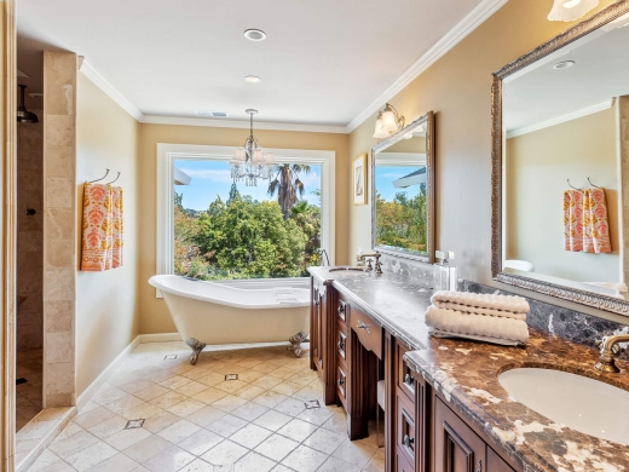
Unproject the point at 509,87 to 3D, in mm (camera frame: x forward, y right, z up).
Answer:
(1611, 914, 693)

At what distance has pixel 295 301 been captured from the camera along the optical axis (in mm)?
3523

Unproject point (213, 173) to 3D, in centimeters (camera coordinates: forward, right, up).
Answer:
(437, -120, 76)

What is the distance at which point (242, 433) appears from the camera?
2.36 m

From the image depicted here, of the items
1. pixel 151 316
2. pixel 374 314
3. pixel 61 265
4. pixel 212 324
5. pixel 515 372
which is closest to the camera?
pixel 515 372

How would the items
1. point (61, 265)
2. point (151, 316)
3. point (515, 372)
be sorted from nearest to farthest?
point (515, 372), point (61, 265), point (151, 316)

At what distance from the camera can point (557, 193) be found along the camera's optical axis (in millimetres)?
1386

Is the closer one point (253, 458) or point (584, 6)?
point (584, 6)

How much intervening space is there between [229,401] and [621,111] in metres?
2.84

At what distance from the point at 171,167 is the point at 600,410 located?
163 inches

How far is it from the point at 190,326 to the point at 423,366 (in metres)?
2.78

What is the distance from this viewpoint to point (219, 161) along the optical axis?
432cm

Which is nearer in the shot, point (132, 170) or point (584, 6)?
point (584, 6)

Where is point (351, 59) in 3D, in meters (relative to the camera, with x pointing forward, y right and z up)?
(2.48, 0.27, 1.24)

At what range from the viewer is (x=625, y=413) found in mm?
904

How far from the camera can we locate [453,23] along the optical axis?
6.38 ft

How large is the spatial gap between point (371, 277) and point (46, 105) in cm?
259

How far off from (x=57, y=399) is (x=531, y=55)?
3.50 m

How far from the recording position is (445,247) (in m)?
2.24

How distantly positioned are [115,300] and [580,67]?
3.70 metres

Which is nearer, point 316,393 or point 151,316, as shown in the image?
point 316,393

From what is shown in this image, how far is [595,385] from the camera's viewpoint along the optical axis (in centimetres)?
98

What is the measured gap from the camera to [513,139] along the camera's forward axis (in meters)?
1.61
